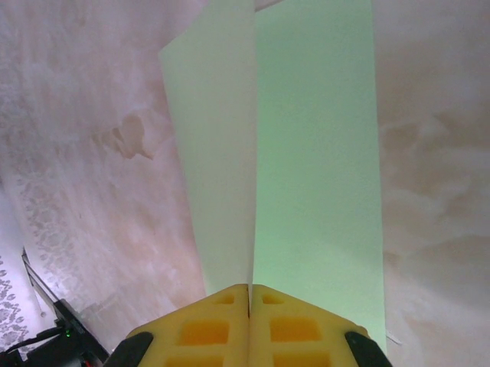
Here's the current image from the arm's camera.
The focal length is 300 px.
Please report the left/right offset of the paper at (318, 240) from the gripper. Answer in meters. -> right by 0.027 metres
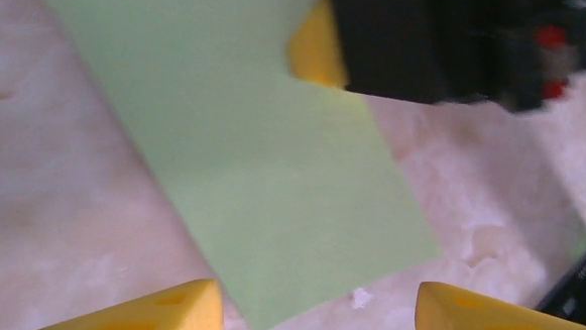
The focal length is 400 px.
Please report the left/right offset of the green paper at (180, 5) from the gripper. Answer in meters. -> left by 0.066 metres
